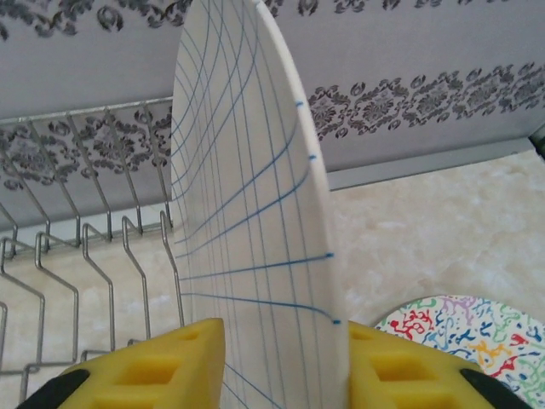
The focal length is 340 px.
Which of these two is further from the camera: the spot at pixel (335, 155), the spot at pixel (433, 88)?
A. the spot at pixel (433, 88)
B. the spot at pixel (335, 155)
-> B. the spot at pixel (335, 155)
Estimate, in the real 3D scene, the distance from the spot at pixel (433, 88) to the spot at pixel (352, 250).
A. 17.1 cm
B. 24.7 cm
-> A. 17.1 cm
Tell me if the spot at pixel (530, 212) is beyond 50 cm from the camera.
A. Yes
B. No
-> B. No
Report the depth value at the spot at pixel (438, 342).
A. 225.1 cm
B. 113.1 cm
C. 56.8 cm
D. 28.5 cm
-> D. 28.5 cm
